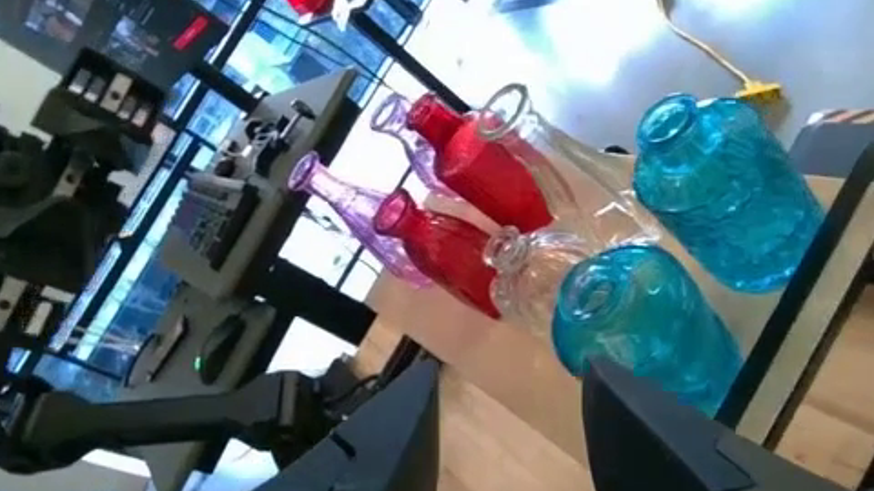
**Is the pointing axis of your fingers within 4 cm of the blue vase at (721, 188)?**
No.

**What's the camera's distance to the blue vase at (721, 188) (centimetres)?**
Approx. 25.3 cm.

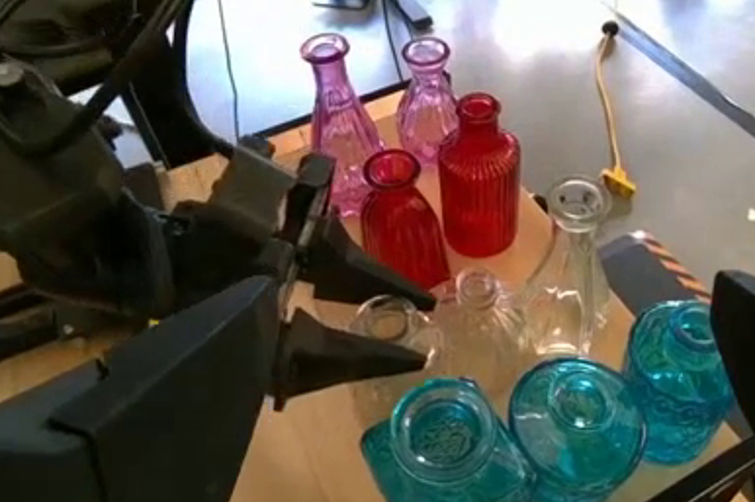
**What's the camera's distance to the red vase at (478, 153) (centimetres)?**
Approx. 42.9 cm.

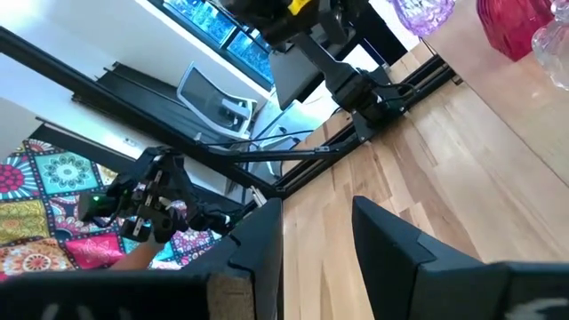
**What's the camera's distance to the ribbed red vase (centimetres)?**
Approx. 30.5 cm.

